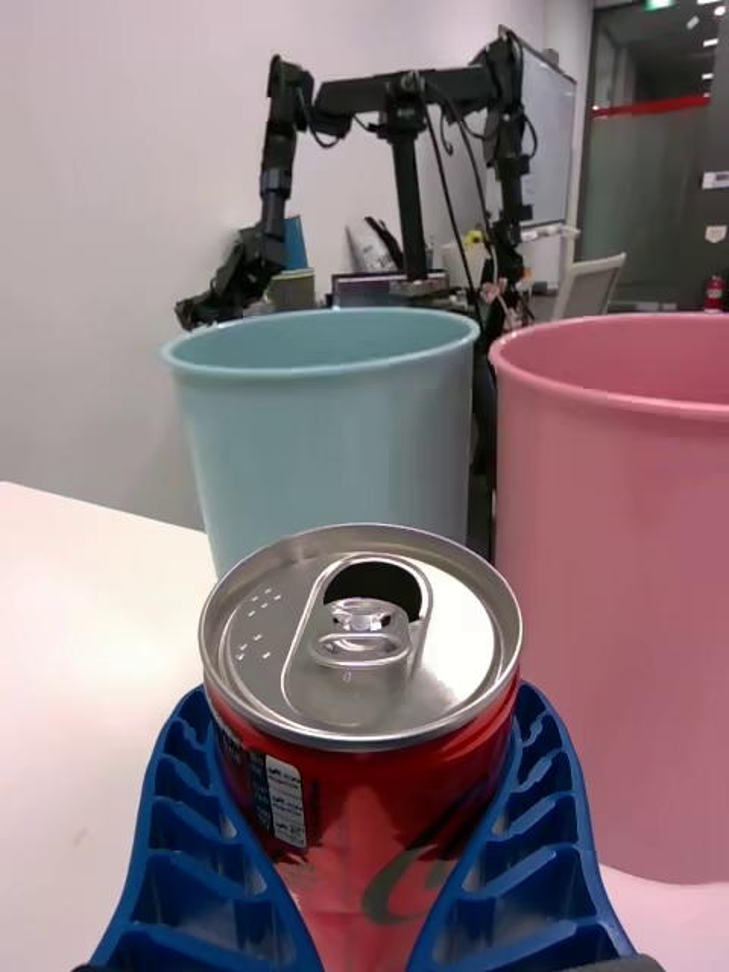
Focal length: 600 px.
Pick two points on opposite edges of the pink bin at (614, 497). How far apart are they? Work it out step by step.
Physical span: about 26.2 cm
Edges: (609, 318), (609, 864)
Span in pixels = 864 - 318 = 546 px
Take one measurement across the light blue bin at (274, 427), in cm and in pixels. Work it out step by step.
Physical span: about 13.8 cm
Edges: (191, 452), (470, 414)
Span in pixels = sqrt((470 - 191)^2 + (452 - 414)^2) = 282 px
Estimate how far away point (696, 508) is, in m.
0.18
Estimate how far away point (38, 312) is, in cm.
132.8
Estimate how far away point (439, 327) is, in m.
0.35
